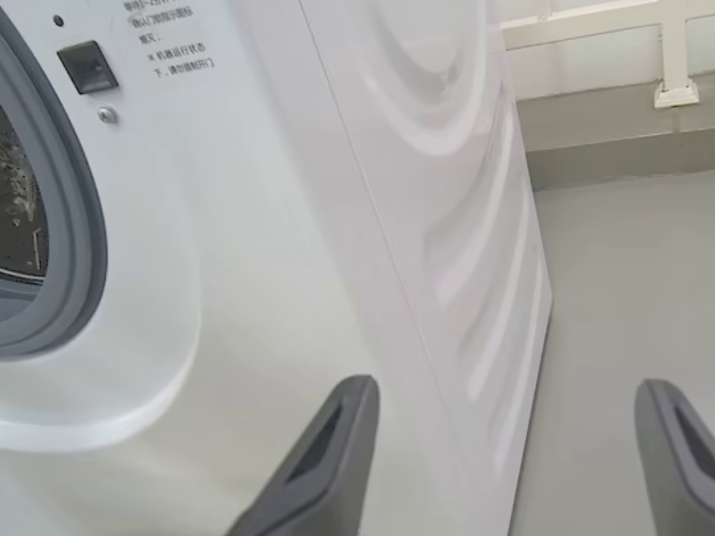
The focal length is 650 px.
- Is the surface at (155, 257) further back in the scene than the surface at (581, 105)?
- no
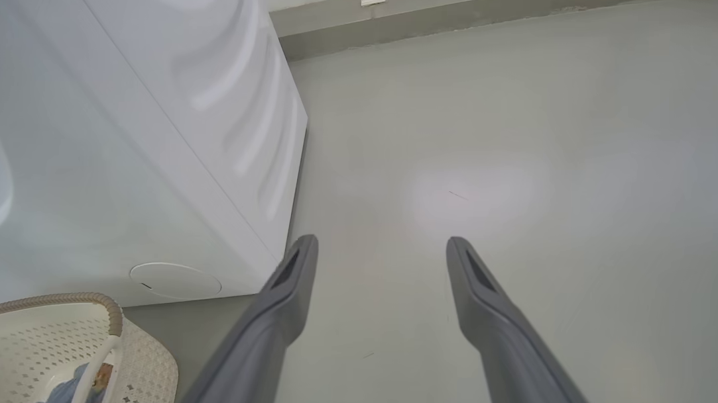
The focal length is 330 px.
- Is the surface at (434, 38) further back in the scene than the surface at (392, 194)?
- yes
